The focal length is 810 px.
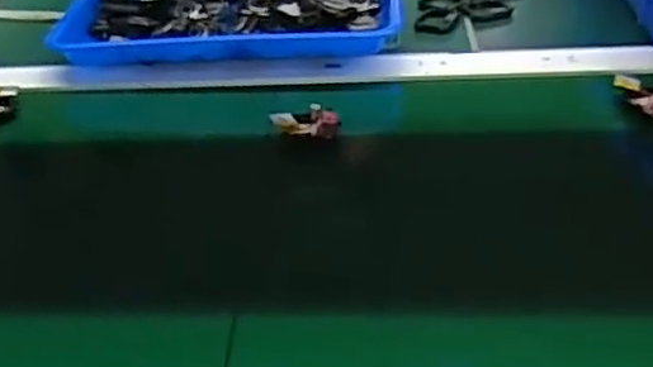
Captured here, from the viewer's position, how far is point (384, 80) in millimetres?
747

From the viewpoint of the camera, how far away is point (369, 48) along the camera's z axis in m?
0.73

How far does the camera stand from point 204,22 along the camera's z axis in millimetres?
754

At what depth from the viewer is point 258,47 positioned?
0.72 m

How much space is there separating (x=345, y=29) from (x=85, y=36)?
252mm

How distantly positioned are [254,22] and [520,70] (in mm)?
240

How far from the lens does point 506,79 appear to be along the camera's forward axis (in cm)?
71.2

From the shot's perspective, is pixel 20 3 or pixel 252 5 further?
pixel 20 3

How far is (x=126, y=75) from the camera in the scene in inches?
28.99

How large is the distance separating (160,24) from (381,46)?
205mm

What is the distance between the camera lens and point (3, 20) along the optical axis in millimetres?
857

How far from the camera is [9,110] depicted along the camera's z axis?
0.70 m

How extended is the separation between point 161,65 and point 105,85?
0.06m

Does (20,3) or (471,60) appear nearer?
(471,60)

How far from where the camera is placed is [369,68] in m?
0.74

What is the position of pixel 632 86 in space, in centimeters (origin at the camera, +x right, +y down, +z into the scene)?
(24.4, -7.8, 67.0)

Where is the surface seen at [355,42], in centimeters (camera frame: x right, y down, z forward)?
(2.5, -12.5, 72.6)

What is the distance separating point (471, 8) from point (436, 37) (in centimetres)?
5.6

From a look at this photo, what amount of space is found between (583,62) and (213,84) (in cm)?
33.1

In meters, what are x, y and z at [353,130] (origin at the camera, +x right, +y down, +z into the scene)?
(0.025, -0.050, 0.779)
